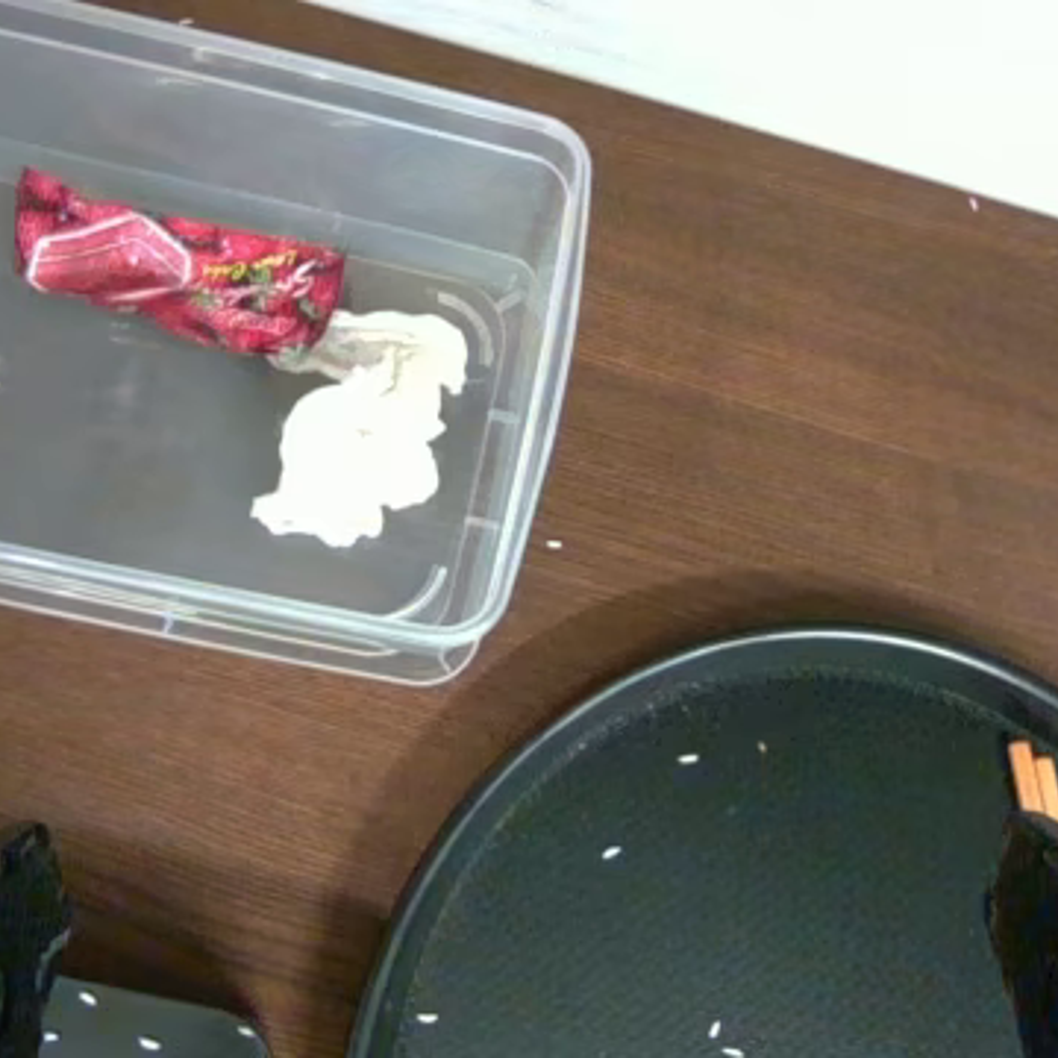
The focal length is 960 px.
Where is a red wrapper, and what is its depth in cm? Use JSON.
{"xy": [242, 289], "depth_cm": 38.0}
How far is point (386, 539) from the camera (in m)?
0.381
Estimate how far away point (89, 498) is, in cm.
37.4
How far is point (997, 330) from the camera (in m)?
0.454
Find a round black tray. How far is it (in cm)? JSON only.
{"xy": [703, 877], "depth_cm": 35.9}
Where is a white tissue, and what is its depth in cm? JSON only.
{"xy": [392, 354], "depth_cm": 37.2}
